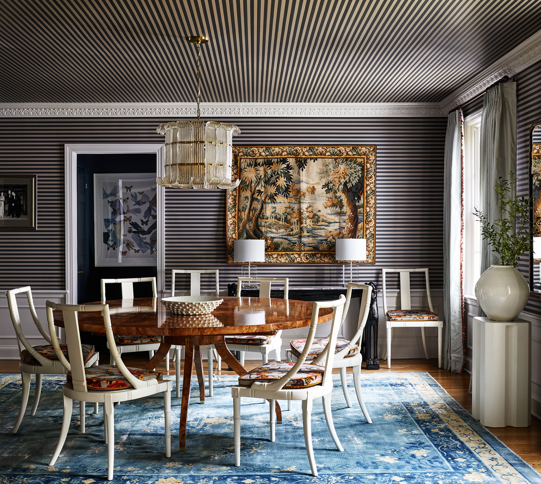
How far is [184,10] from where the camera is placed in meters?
3.14

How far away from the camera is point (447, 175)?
16.8ft

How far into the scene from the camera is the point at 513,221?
3.90 meters

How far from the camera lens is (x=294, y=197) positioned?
5.52 metres

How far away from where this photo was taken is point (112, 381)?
8.80 feet

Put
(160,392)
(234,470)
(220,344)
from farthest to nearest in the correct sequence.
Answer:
(160,392) → (220,344) → (234,470)

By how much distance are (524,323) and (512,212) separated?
926mm

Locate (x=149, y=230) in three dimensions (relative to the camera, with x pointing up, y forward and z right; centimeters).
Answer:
(15, 614, -156)

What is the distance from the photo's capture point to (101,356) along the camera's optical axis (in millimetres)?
5727

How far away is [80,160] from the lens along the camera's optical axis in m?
5.94

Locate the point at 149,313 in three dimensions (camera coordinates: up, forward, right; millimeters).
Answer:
(-485, 3186, -811)

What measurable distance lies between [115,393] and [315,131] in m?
3.84

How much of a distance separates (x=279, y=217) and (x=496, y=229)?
2.36m

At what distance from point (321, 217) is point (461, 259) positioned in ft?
5.21

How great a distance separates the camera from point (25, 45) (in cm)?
366

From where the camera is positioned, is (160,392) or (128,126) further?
(128,126)

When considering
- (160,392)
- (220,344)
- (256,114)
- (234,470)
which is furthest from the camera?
(256,114)

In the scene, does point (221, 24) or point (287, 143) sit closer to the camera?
point (221, 24)

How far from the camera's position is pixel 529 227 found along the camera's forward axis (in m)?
3.73

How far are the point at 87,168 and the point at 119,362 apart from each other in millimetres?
4152

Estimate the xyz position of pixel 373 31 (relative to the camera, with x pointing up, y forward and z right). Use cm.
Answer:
(155, 348, 75)

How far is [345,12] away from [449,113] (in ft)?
8.33
